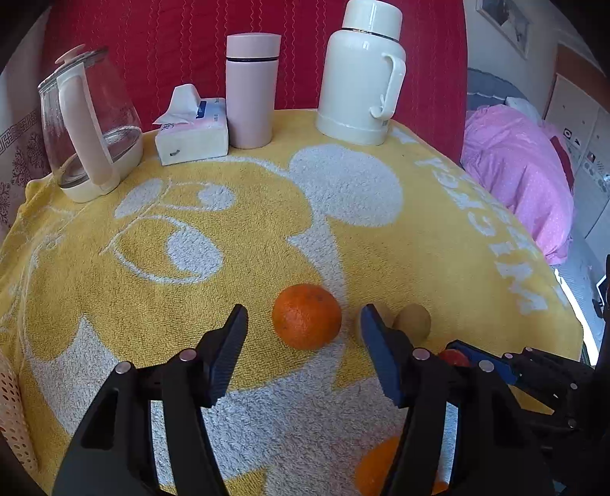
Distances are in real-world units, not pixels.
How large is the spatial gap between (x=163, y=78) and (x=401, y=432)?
81.0 centimetres

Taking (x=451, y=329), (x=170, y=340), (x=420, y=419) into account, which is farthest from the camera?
(x=451, y=329)

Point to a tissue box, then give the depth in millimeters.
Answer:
(193, 131), 230 millimeters

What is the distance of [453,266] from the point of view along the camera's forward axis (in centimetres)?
18.9

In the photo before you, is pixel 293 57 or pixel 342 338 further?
pixel 293 57

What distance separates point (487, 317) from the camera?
0.154 m

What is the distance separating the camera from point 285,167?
9.85 inches

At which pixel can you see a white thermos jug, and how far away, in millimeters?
[360, 72], 245 millimeters

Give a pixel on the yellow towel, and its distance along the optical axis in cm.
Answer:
(248, 267), 16.9 cm

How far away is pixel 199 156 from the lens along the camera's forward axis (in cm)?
25.7

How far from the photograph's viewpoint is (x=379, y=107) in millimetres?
273

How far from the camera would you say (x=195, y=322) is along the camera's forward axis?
138 millimetres

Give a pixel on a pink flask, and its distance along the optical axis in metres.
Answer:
(251,90), 0.226 metres

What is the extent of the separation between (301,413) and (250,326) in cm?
6.4

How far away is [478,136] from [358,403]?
1404mm

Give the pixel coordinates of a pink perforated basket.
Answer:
[12, 412]

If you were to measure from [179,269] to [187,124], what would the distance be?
186mm

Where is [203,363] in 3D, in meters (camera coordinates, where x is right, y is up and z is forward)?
(-0.036, -0.041, 0.072)

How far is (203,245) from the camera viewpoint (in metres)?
0.175

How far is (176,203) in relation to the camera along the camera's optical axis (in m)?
0.198

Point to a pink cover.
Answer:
(522, 172)

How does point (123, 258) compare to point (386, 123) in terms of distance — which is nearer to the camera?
point (123, 258)

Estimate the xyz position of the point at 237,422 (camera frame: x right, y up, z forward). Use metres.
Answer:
(-0.036, -0.096, 0.102)
